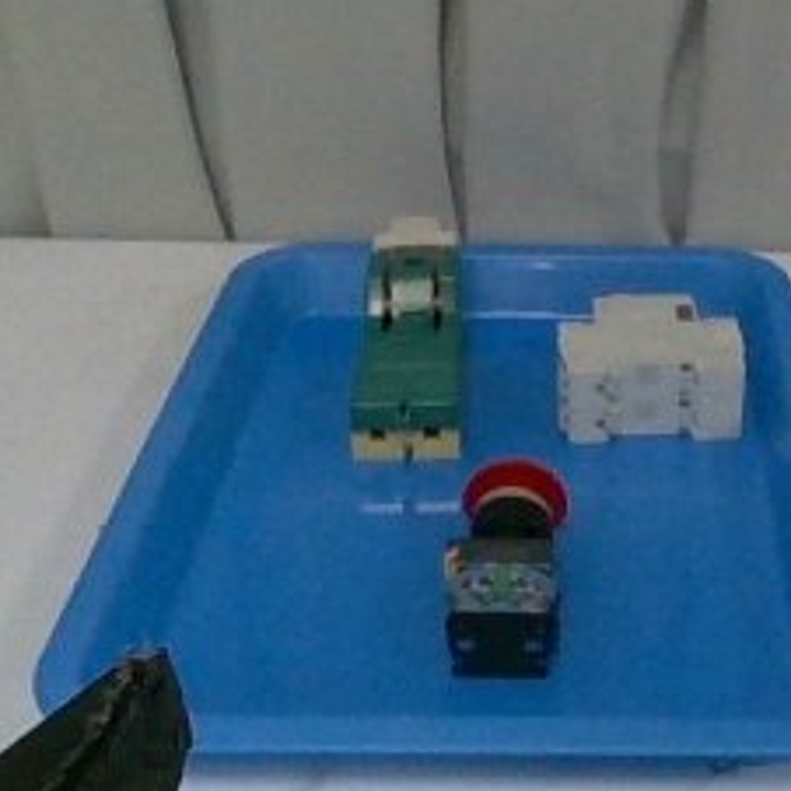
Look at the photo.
### In a list sorted by decreasing x-coordinate, would an object exactly at the image centre come after or before the white component @ x=652, y=365?
[a] before
[b] after
[b]

### To move the white component @ x=652, y=365 off the picture by the shortest route, should it be slid right or left?
[a] left
[b] right
[b]

